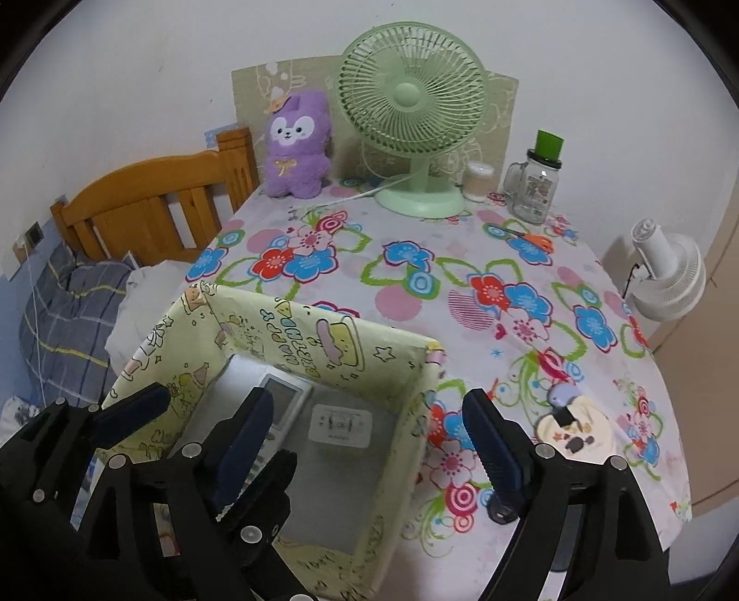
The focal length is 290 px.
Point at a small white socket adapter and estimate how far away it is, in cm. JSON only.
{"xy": [340, 425], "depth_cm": 17.6}
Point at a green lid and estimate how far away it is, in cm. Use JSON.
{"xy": [549, 145], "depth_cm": 35.8}
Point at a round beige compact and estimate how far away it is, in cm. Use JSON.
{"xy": [577, 432], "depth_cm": 18.9}
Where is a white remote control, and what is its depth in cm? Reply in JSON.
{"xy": [281, 397], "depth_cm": 21.4}
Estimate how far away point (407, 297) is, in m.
0.327
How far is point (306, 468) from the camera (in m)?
0.194
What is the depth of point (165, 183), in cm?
52.8
